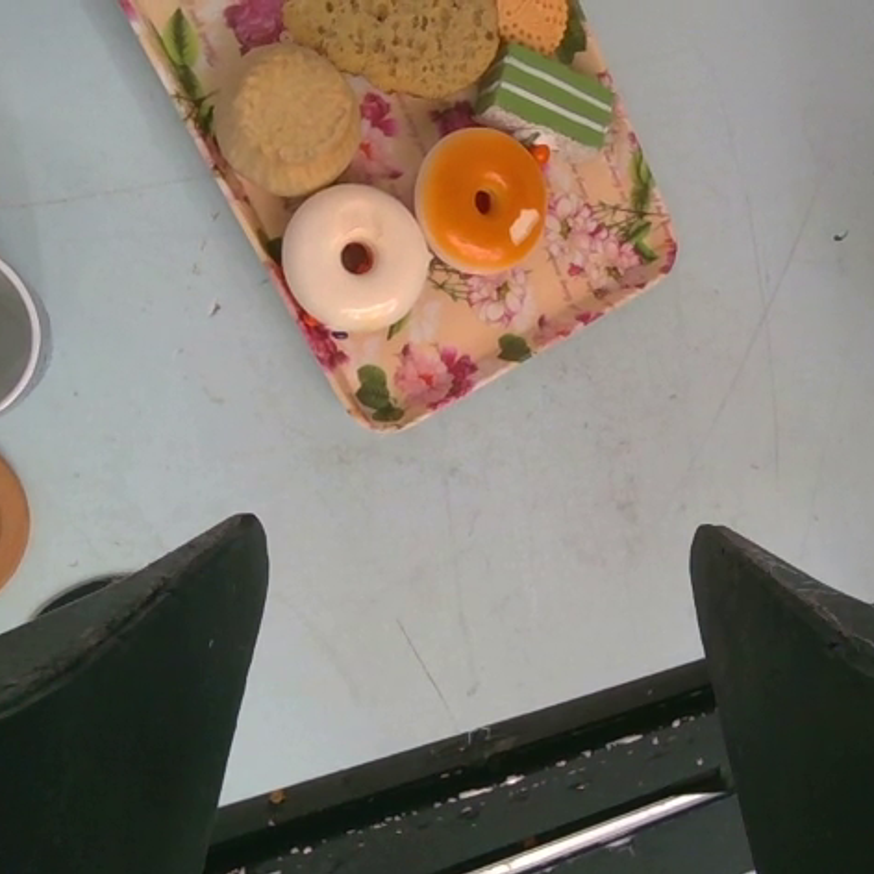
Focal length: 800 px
In the camera's view, should the gripper head right or left to get from the white donut @ (350, 213) to the orange sweet @ (482, 176)?
[a] left [b] right
b
To help a person at the camera spot the orange sweet @ (482, 176), should I tell them it's right or left of the white donut @ (350, 213)?
[a] right [b] left
a
